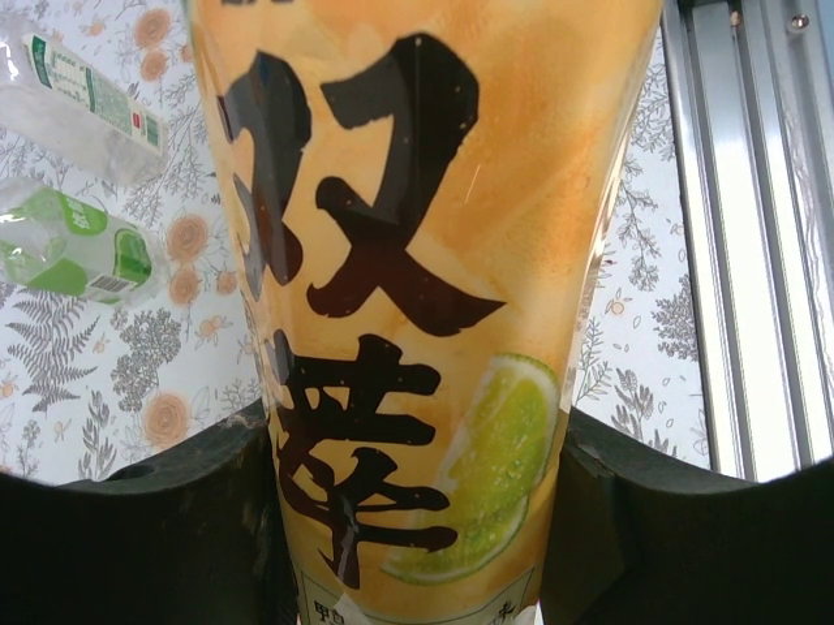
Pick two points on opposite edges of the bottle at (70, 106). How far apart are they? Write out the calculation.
True size ≈ 6.6 cm
Endpoints: (43, 145), (95, 72)
Apparent size = √((95 − 43)² + (145 − 72)²) = 90 px
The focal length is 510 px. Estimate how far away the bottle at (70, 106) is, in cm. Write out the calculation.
Depth = focal length × true size / apparent size = 510 × 6.6 / 90 = 37.4 cm
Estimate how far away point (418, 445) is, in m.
0.073
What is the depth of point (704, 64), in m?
0.339
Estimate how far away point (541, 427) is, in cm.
7.9
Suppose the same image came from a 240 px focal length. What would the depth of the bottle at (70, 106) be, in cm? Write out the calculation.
Depth = focal length × true size / apparent size = 240 × 6.6 / 90 = 17.6 cm
